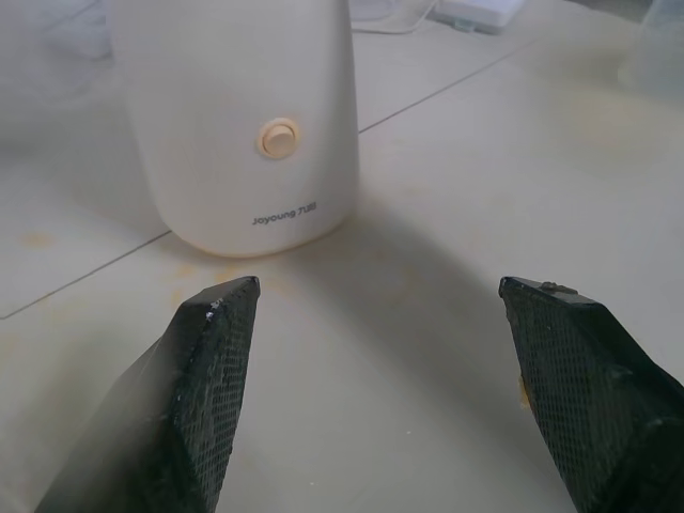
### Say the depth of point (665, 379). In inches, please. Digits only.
2.4

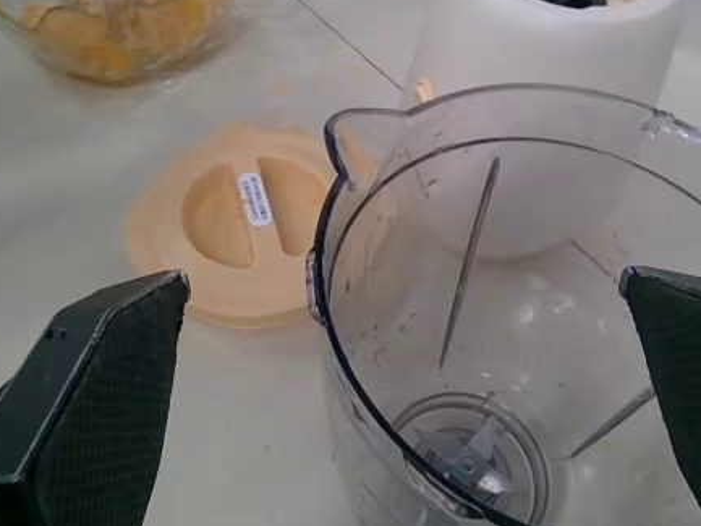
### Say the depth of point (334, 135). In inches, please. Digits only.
6.2

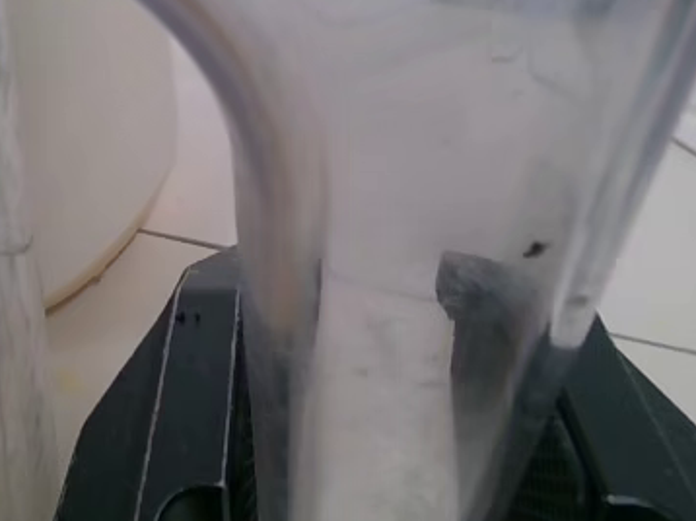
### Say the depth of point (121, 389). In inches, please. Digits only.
2.6

